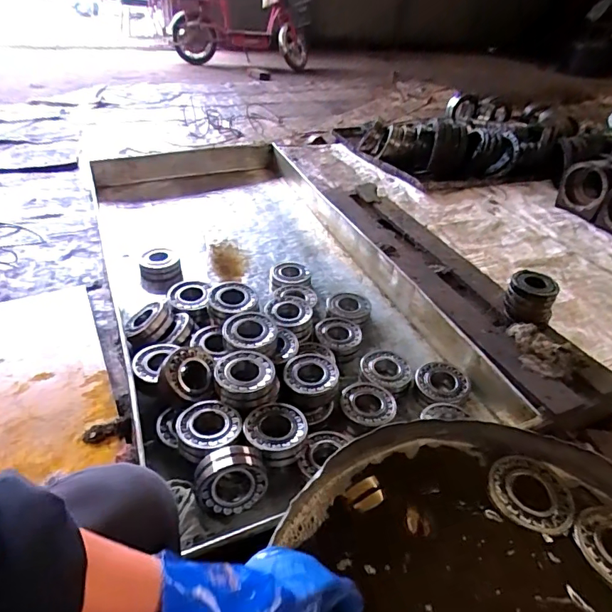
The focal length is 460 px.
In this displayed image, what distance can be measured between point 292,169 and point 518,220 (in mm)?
815

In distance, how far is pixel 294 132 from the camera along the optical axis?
2.023 meters

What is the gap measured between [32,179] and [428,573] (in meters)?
1.930

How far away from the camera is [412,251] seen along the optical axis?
1.325 m

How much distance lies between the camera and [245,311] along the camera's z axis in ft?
2.995

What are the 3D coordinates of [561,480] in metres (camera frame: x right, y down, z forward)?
(0.342, 0.234, 0.614)

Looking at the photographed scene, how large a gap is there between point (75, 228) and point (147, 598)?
1.407m

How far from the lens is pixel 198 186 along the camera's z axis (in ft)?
5.028

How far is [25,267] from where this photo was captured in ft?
4.336

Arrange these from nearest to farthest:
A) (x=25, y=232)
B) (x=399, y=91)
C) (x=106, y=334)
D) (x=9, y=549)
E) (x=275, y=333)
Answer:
(x=9, y=549) → (x=275, y=333) → (x=106, y=334) → (x=25, y=232) → (x=399, y=91)

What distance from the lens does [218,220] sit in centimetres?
137.9

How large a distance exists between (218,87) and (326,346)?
1835 mm

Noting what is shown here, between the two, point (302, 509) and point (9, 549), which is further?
point (302, 509)

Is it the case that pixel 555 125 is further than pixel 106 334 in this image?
Yes

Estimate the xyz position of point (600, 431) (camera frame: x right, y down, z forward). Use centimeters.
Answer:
(61.8, 26.4, 96.0)

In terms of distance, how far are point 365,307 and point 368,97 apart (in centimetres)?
172.5

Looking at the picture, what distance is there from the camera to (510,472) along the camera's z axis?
60.9 centimetres

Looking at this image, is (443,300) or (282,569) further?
(443,300)

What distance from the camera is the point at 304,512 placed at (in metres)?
0.544

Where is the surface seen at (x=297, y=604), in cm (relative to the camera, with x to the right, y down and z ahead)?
(-0.7, 23.7, 36.4)

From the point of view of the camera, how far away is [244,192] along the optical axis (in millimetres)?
1434

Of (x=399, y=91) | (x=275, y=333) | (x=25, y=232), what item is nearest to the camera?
(x=275, y=333)

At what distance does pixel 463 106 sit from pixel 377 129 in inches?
21.68
